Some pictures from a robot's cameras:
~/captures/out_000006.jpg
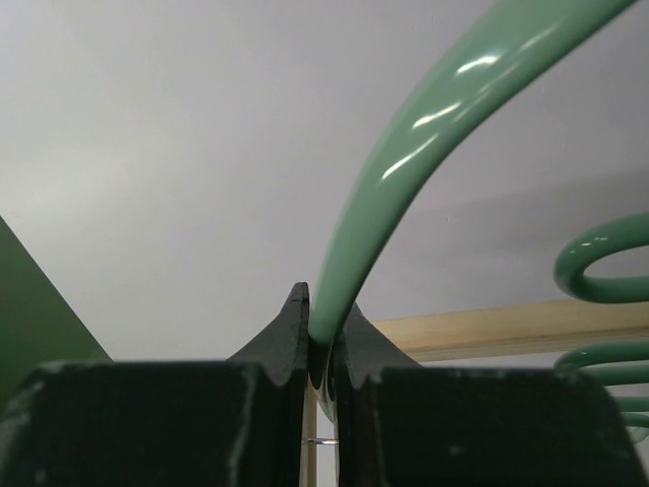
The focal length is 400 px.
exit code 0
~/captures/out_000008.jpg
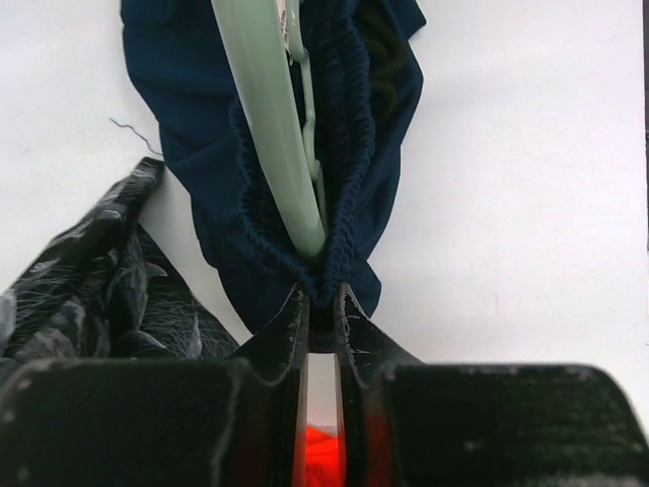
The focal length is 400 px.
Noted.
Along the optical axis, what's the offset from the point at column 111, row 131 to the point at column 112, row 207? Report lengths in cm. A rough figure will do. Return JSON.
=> {"result_cm": -6}
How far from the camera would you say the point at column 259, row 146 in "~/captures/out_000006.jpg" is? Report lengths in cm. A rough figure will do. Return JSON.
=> {"result_cm": 33}
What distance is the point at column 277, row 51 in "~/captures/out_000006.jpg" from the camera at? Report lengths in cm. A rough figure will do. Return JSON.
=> {"result_cm": 29}
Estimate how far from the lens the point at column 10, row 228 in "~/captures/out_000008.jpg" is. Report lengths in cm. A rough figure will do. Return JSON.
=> {"result_cm": 37}
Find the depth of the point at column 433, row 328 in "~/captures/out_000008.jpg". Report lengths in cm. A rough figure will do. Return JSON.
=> {"result_cm": 29}
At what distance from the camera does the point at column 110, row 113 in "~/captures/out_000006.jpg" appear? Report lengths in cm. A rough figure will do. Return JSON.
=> {"result_cm": 35}
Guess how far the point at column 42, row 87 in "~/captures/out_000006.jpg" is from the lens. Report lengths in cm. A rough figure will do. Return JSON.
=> {"result_cm": 35}
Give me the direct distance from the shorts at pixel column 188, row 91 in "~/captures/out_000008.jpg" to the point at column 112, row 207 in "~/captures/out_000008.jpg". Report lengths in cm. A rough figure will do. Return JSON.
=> {"result_cm": 9}
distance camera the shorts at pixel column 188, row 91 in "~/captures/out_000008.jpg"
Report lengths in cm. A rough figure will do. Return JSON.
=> {"result_cm": 25}
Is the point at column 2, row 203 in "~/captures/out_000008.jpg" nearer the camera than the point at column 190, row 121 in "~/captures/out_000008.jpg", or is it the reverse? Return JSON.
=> {"result": "point at column 190, row 121 in \"~/captures/out_000008.jpg\""}
